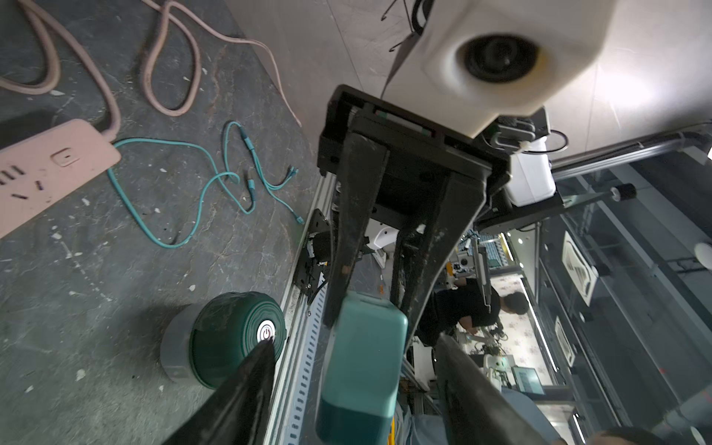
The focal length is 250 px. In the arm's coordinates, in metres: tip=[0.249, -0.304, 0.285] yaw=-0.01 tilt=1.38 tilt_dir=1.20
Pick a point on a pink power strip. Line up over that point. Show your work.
Pink power strip: pixel (70, 156)
Where the gripper would land: (355, 353)
Gap right in the image ≈ -0.091 m
Gap up in the image ≈ 0.150 m
Image right, in the arm's axes = (cos(yaw), sin(yaw)) = (cos(-0.01), sin(-0.01)) = (1.000, -0.010)
Image up, in the arm's axes = (-sin(yaw), cos(yaw)) = (0.010, 1.000)
Move = gap right × image right + gap up × image up = -0.091 × (1.000, -0.010) + 0.150 × (0.010, 1.000) = (-0.089, 0.151) m
New position = tip + move = (0.249, -0.304) + (-0.089, 0.151) = (0.160, -0.153) m
Length of the move = √((-0.089)² + 0.151²) = 0.175 m
Already lined up (within 0.02 m)? 0.175 ≥ 0.02, so no
